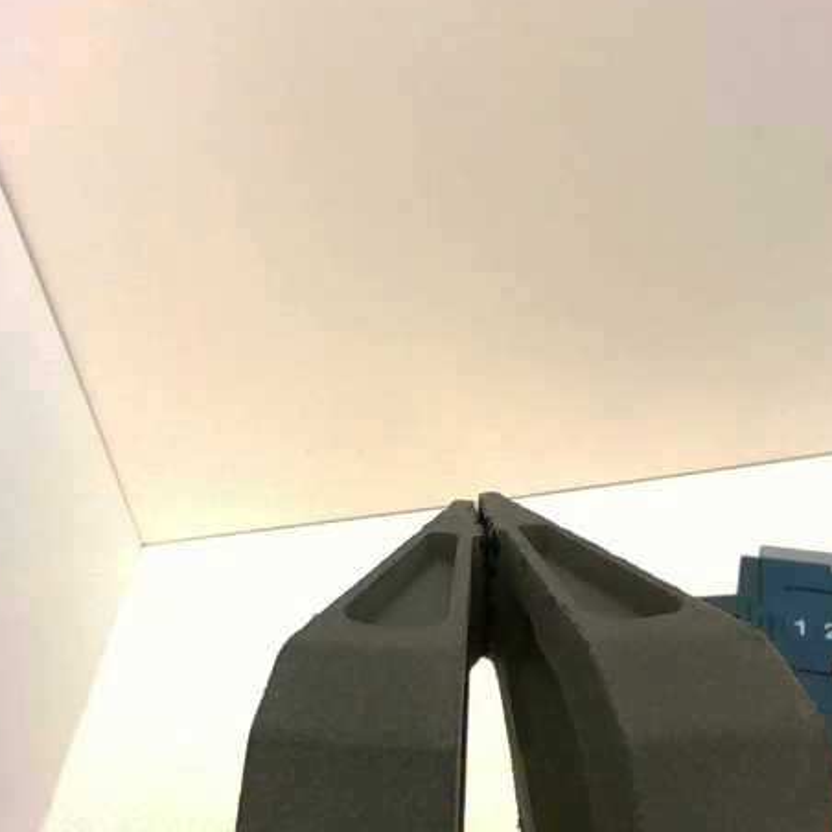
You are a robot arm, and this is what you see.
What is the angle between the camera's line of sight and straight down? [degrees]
55
